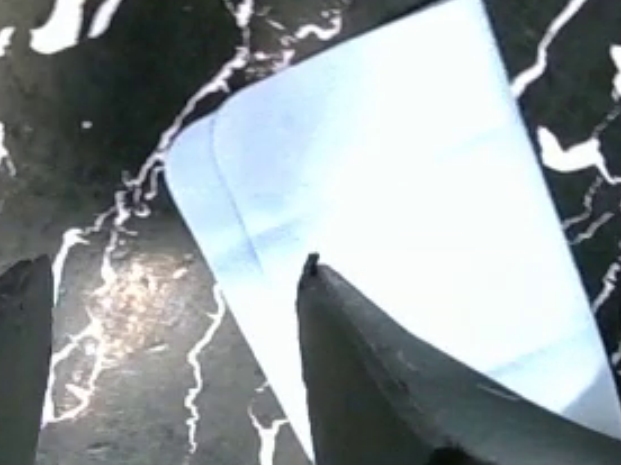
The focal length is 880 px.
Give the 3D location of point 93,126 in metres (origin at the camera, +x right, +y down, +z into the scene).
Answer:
(-0.044, -0.021, 0.173)

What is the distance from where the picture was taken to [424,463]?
0.081 metres

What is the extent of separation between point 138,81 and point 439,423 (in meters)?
0.109

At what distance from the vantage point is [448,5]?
181mm

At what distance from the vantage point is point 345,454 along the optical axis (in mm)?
117

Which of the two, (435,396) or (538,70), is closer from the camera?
(435,396)

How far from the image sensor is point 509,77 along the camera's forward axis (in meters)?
0.190

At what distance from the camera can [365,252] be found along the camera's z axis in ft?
0.641

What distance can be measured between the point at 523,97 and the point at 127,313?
3.79 inches

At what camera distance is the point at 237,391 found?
20.1 centimetres

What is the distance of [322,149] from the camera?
18.5cm

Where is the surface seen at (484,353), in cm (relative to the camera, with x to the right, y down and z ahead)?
(3.9, 2.8, 21.1)

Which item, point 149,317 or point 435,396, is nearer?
point 435,396

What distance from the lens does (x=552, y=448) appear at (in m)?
0.080

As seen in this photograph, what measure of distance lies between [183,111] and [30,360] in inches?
2.63

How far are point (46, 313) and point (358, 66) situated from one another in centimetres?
8.1

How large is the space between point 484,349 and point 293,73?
8.0 centimetres

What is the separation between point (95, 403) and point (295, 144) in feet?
0.239

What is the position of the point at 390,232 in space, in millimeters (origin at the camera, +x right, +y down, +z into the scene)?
(17, 0, 195)

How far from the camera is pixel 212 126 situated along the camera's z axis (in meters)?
0.178
